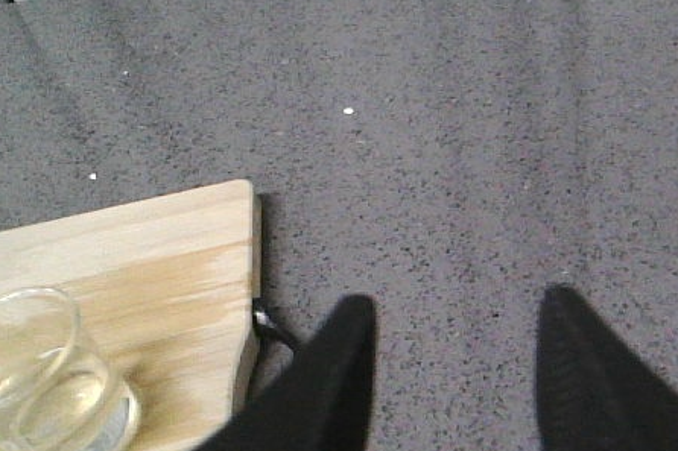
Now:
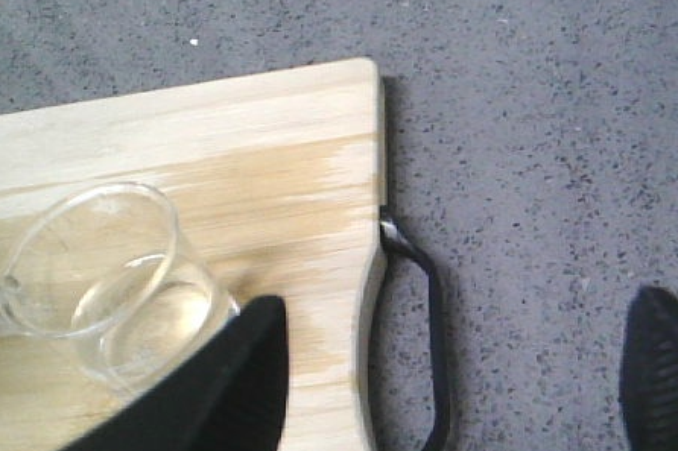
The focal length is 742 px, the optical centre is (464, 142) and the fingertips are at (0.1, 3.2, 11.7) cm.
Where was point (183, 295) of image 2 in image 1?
[82, 382]
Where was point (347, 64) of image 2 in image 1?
[227, 185]
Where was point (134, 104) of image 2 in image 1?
[37, 232]
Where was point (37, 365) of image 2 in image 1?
out of view
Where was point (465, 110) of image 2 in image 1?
[329, 216]
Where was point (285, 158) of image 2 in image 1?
[171, 267]
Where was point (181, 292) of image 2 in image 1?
[81, 380]
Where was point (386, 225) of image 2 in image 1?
[259, 314]
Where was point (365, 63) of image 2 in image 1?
[243, 183]
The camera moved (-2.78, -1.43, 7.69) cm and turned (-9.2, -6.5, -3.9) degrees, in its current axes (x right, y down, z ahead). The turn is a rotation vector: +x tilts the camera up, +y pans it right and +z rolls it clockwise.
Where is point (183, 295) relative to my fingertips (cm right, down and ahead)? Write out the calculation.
Same point in image 1: (82, 382)
Lens distortion: small
Corrected for the turn = (82, 382) rotated by (9.2, 6.5, 3.9) degrees = (184, 226)
Shift in y = 226 - 295 = -69 px
Pixels from centre = 226 - 142 = 84 px
Depth = (focal length · move down - pixels from centre · move ahead) / shift = (742 · (-1.43) - 84 · 7.69) / (-69) = (-1061.06 - 645.96) / (-69) = -1707.02 / (-69) = 24.7 cm
Right of the camera = (x - centre x) · depth / focal length = (183 - 464) · 24.7 / 742 = -9.4 cm
Down from the camera = (y - centre y) · depth / focal length = (295 - 142) · 24.7 / 742 = 5.1 cm
From the fingertips = (right, down, depth) - fingertips = (-9.4, 5.1, 24.7) - (0.1, 3.2, 11.7) = (-9.5, 1.9, 13.0) cm
If I closed now, would that point be between the fingertips? no
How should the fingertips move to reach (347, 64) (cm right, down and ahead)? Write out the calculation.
Same point in image 1: (227, 185)
Lens distortion: small
Corrected for the turn = (227, 185) rotated by (9.2, 6.5, 3.9) degrees = (318, 53)
Shift in x = 318 - 347 = -29 px
Pixels from centre = 318 - 464 = -146 px
Depth = (focal length · move right - pixels from centre · move ahead) / shift = (742 · (-2.78) - (-146) · 7.69) / (-29) = (-2062.76 - (-1122.74)) / (-29) = -940.02 / (-29) = 32.4 cm
Right of the camera = (x - centre x) · depth / focal length = (347 - 464) · 32.4 / 742 = -5.1 cm
Down from the camera = (y - centre y) · depth / focal length = (64 - 142) · 32.4 / 742 = -3.4 cm
From the fingertips = (right, down, depth) - fingertips = (-5.1, -3.4, 32.4) - (0.1, 3.2, 11.7) = (-5.2, -6.6, 20.7) cm
If I closed now, would that point be between the fingertips? no
